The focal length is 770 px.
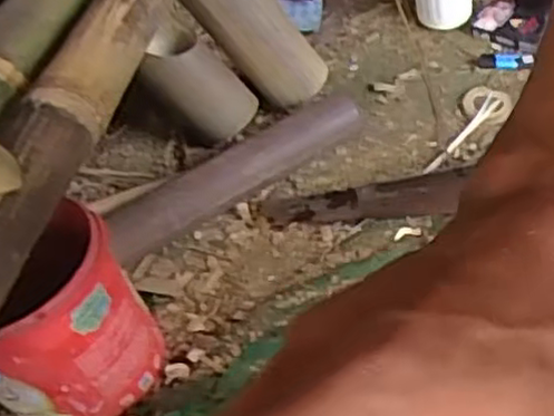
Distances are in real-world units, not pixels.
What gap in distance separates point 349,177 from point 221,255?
0.160m

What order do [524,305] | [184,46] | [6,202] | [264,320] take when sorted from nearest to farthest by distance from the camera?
[524,305]
[6,202]
[264,320]
[184,46]

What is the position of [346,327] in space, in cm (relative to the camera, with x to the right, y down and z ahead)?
(1.7, 2.8, 18.4)

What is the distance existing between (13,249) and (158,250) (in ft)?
0.843

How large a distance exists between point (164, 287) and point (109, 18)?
0.253 meters

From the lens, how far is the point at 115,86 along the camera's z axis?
0.673 meters

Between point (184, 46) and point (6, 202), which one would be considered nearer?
point (6, 202)

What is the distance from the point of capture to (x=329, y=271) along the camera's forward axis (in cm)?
74.5

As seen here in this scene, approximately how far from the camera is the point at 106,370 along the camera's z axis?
0.662 meters

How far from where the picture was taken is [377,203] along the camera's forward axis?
786mm

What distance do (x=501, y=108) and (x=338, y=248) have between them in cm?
27.1

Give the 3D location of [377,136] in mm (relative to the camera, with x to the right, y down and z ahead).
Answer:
(115, -80, 872)

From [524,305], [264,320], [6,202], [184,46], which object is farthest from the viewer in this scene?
[184,46]

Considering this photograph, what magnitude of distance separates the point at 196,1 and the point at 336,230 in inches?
10.70

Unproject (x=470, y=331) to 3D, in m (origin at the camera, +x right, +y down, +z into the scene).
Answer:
(0.045, 0.029, 0.176)

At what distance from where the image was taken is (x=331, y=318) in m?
0.188

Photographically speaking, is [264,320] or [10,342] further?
[264,320]

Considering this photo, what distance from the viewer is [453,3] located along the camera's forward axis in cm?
97.4

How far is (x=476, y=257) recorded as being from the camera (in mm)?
196

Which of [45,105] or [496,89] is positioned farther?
[496,89]

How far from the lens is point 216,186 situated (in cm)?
80.7

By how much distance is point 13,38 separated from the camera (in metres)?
0.706

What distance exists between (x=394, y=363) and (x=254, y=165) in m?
0.659
